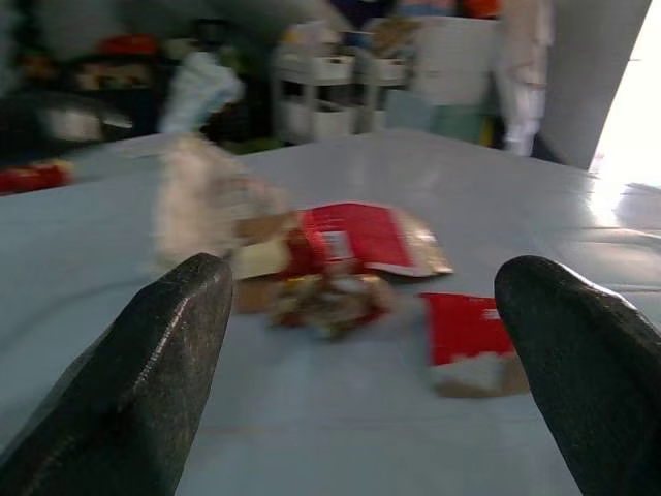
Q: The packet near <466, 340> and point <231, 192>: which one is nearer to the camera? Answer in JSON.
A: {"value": "packet near <466, 340>"}
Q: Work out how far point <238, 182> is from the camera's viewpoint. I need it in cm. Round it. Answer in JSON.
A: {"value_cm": 37}
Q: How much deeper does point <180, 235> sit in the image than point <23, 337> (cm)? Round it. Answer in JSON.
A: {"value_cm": 5}
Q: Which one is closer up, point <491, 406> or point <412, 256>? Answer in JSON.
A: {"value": "point <491, 406>"}
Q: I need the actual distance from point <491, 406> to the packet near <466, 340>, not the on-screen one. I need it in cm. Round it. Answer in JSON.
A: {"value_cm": 4}
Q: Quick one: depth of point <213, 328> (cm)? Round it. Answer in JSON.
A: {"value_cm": 8}
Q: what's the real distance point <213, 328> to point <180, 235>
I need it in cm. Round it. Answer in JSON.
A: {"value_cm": 23}
